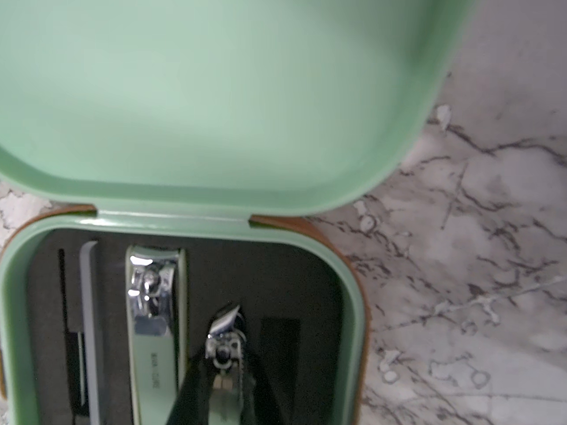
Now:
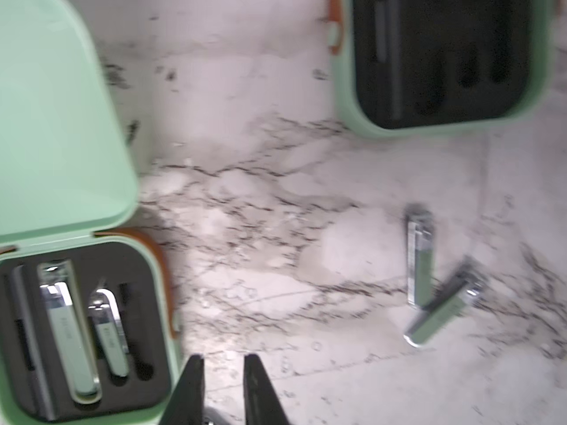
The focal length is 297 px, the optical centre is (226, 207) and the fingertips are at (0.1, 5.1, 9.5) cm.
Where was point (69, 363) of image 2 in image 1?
[146, 424]
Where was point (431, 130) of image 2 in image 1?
out of view
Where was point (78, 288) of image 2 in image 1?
[187, 306]
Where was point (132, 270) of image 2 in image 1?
[302, 301]
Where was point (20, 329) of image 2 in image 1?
[74, 347]
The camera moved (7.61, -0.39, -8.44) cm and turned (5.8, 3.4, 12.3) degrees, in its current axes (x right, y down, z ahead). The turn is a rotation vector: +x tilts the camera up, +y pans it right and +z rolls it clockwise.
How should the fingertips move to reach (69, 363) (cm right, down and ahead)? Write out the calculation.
In image 1: (146, 424)
Lens distortion: small
Without the rotation = (146, 424) rotated by (-5.8, -3.4, -12.3) degrees = (176, 493)
Shift in y = 493 − 363 = 130 px
Pixels from centre = 493 − 207 = 286 px
Depth = (focal length × move down − pixels from centre × move ahead) / shift = (297 × (-0.39) − 286 × (-8.44)) / 130 = (-115.83 − (-2413.84)) / 130 = 2298.01 / 130 = 17.7 cm
Right of the camera ≈ -9.4 cm
Down from the camera ≈ 8.7 cm
Offset = (right, down, depth) − fingertips = (-9.4, 8.7, 17.7) − (0.1, 5.1, 9.5) = (-9.5, 3.6, 8.2) cm
Would the fingertips close on that exact spot? no
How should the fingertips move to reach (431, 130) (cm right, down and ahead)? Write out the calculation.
In image 1: out of view, so can't triangulate
Depth ≈ 15.9 cm
Right of the camera ≈ 11.0 cm
Down from the camera ≈ -3.9 cm
Offset = (right, down, depth) − fingertips = (11.0, -3.9, 15.9) − (0.1, 5.1, 9.5) = (10.9, -9.0, 6.4) cm
Would the fingertips close on that exact spot? no
